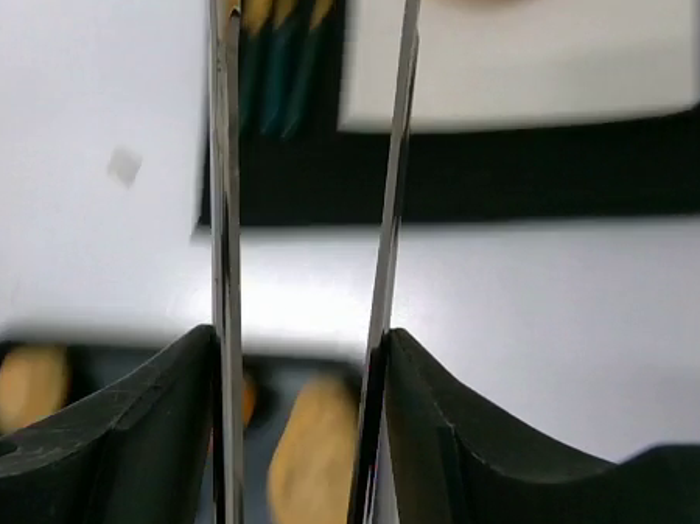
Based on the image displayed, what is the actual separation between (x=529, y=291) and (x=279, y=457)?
7.29 inches

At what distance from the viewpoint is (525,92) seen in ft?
1.23

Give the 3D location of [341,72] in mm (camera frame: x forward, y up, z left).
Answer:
(418, 130, 6)

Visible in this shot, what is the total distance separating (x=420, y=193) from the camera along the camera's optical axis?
0.39 m

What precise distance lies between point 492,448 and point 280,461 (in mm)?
320

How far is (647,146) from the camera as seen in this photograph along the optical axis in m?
0.35

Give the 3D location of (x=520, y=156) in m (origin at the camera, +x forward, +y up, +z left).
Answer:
(0.374, 0.064, -0.103)

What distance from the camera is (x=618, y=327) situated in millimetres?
362

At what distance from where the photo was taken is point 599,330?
36.4 centimetres

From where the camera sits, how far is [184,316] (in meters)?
0.45

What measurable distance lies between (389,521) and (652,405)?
172 millimetres

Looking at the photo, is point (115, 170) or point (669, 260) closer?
point (669, 260)

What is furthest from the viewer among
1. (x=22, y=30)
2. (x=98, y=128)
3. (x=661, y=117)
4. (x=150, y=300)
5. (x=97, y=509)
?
(x=22, y=30)

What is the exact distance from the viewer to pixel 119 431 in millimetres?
81

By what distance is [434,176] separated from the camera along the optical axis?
39.0 centimetres

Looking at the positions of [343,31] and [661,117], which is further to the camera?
[343,31]

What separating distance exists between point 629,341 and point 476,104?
0.17 m

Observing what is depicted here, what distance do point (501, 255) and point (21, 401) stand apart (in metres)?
0.36

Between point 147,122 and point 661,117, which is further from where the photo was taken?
point 147,122

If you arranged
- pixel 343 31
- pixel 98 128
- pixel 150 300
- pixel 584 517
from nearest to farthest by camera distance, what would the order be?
pixel 584 517 → pixel 343 31 → pixel 150 300 → pixel 98 128

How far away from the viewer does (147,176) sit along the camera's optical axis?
0.48 meters

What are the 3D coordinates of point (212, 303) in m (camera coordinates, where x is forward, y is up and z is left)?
(0.448, -0.031, 0.102)

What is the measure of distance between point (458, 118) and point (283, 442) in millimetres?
228
